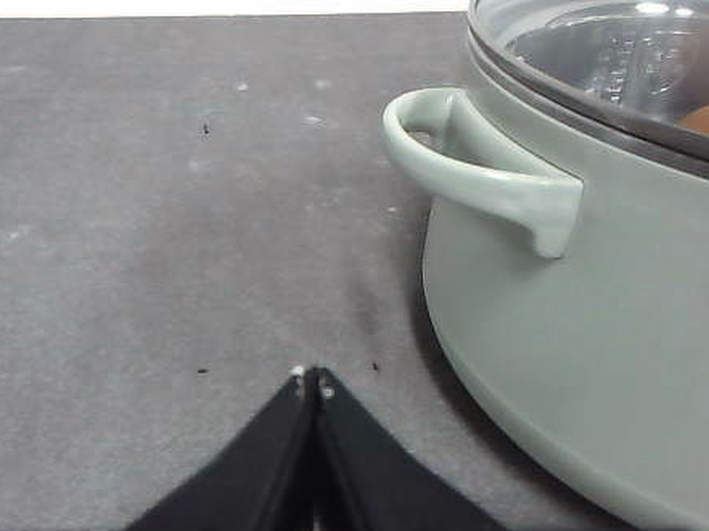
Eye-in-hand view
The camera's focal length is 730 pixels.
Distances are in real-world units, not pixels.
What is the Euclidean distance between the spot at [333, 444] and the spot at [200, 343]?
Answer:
About 233 mm.
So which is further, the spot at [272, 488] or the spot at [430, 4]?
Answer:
The spot at [430, 4] lies farther out.
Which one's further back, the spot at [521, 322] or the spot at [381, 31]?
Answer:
The spot at [381, 31] sits farther back.
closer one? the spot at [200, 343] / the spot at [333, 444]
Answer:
It looks like the spot at [333, 444] is nearer.
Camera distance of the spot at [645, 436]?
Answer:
I'd say 214 mm.
